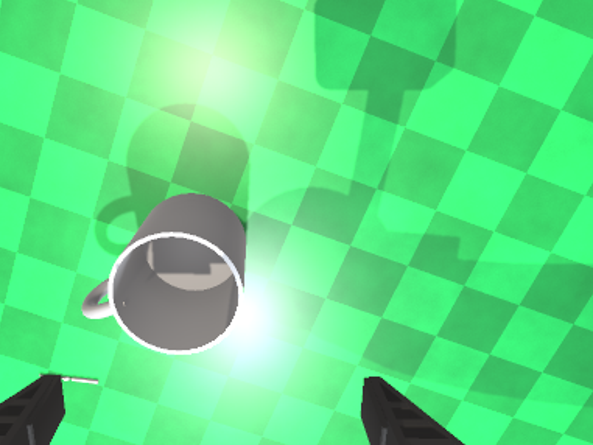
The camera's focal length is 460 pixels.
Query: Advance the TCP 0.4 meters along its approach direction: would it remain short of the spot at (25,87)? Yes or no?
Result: no
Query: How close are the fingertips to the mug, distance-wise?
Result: 0.235 meters
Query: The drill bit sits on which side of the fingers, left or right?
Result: left
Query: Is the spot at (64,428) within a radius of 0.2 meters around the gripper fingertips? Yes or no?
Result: no
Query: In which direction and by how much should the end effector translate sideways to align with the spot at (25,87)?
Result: left 0.156 meters
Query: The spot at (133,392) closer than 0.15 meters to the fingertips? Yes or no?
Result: no
